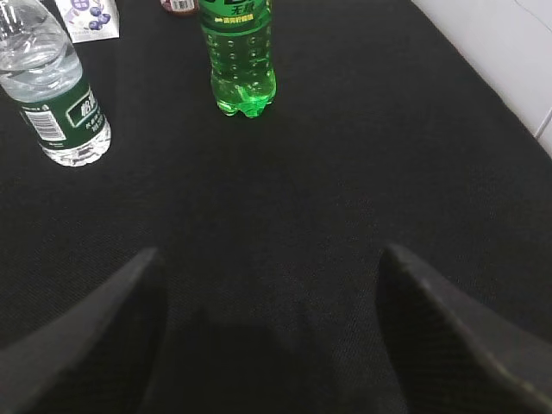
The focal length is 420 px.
Q1. How far is the green soda bottle near column 237, row 57 from me, looking through this camera? In mm, please. A rough figure will do.
A1. 339

Q2. The point at column 340, row 82 is how far from the camera? In mm, please. A rough figure will do.
A2. 413

Q3. quick q: the point at column 530, row 210 under 200 mm from the cam? True or false?
A3. False.

Q4. Depth reading at the point at column 25, row 52? In mm, please. A rough figure will do.
A4. 285

Q5. Depth reading at the point at column 338, row 112? In mm, please. A rough figure will do.
A5. 389

